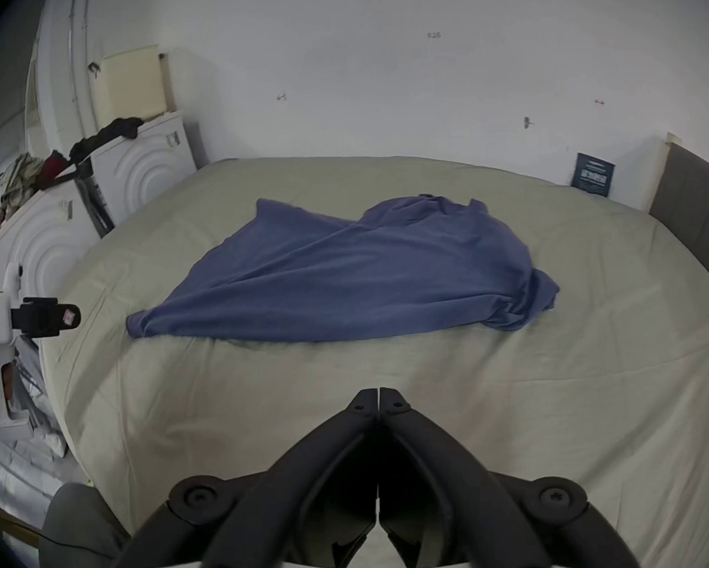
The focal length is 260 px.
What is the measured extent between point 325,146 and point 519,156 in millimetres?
780

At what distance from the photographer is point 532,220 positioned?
1.533 feet

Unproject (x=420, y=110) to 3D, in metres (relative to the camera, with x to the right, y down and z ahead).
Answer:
(0.225, -0.626, 0.777)

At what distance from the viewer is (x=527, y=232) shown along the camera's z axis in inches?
17.00

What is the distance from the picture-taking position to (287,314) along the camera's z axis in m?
0.330

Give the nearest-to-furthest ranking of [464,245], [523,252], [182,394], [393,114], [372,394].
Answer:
[372,394] < [182,394] < [523,252] < [464,245] < [393,114]

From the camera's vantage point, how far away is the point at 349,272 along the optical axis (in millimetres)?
367

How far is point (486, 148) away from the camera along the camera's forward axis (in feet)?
2.532

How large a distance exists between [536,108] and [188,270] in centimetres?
110.7

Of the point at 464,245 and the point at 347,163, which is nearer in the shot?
the point at 464,245

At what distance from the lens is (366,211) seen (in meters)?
0.485

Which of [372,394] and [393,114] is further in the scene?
[393,114]

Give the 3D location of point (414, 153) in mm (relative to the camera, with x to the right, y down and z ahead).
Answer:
(222, -499, 891)

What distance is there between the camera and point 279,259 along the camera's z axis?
0.406 meters

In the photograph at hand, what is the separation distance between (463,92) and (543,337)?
84.6 centimetres

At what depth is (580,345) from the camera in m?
0.245

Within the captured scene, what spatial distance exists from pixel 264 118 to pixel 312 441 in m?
1.316

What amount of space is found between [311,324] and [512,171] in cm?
91.1

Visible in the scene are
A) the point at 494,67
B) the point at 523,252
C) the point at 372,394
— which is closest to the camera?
the point at 372,394

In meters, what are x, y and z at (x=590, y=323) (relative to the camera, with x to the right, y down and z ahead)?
(0.333, 0.057, 0.263)

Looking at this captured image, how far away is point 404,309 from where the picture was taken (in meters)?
0.305

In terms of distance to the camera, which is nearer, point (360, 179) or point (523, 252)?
point (523, 252)

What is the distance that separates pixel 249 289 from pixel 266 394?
16.3 cm
